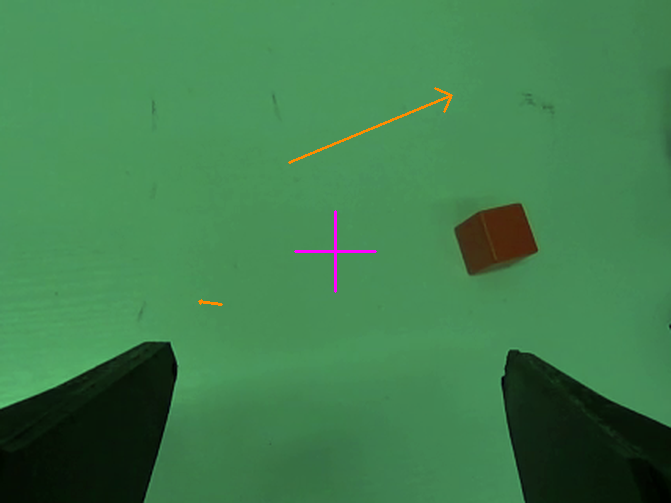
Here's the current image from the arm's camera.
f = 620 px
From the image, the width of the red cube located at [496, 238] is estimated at 41 mm.
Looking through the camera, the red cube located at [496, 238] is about 329 mm away.
